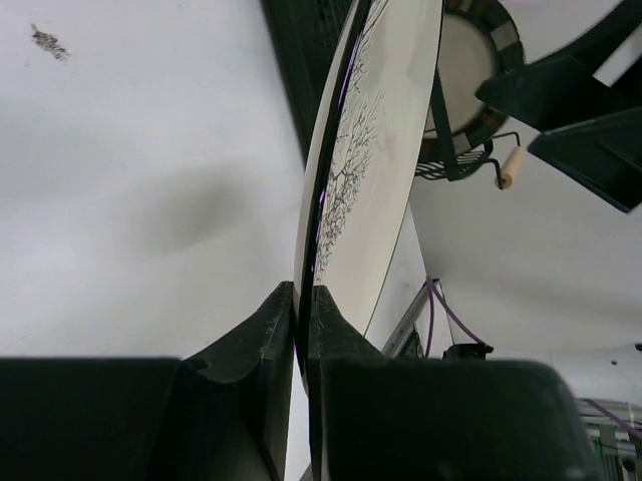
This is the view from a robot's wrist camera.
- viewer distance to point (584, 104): 28.4 cm
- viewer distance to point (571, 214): 76.9 cm
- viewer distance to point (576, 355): 53.2 cm
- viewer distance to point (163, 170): 31.6 cm
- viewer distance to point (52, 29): 25.6 cm
